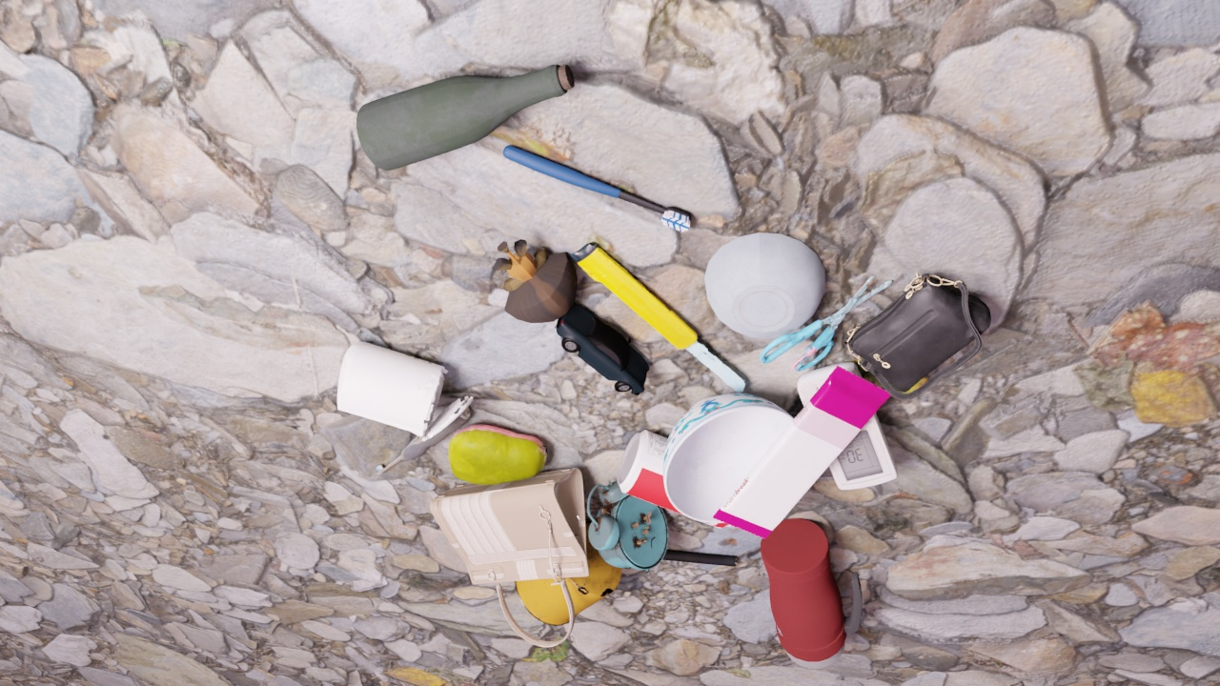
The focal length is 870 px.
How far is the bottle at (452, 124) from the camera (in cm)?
67.5
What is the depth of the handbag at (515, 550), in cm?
100.5
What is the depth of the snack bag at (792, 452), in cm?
83.3
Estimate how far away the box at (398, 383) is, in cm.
90.1
